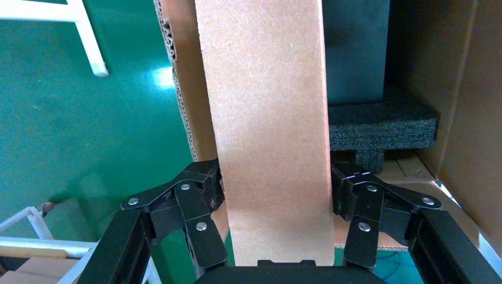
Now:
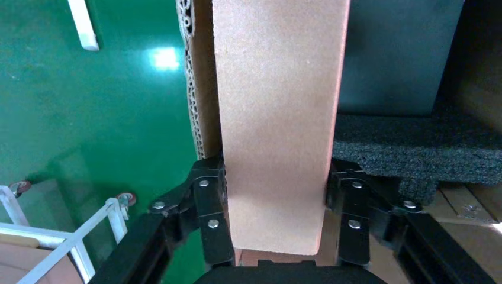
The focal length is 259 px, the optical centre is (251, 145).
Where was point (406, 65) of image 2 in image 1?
[355, 63]
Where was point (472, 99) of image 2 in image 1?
[413, 84]
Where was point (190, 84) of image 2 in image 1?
[179, 89]
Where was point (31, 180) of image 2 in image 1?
[54, 200]
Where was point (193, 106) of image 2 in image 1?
[182, 103]
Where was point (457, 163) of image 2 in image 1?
[394, 134]
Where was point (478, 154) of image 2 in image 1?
[408, 125]
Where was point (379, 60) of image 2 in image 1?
[333, 61]
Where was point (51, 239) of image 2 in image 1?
[77, 250]
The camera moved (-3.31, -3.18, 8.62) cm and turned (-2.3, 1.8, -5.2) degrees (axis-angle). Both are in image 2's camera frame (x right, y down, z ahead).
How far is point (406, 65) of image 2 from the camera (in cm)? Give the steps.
In image 1: (355, 63)
Lens distortion: small
Corrected for the turn = (355, 63) rotated by (2.3, -1.8, 5.2) degrees = (354, 62)
Shift in x = 354 - 406 = -52 px
Pixels from centre = 354 - 251 = 103 px
Depth = (focal length * move right - pixels from centre * move ahead) / shift = (259 * (-3.31) - 103 * 8.62) / (-52) = (-857.29 - 887.86) / (-52) = -1745.15 / (-52) = 33.6 cm
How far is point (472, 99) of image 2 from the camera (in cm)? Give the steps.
In image 1: (413, 84)
Lens distortion: small
Corrected for the turn = (413, 84) rotated by (2.3, -1.8, 5.2) degrees = (409, 89)
Shift in x = 409 - 472 = -63 px
Pixels from centre = 409 - 251 = 158 px
Depth = (focal length * move right - pixels from centre * move ahead) / shift = (259 * (-3.31) - 158 * 8.62) / (-63) = (-857.29 - 1361.96) / (-63) = -2219.25 / (-63) = 35.2 cm
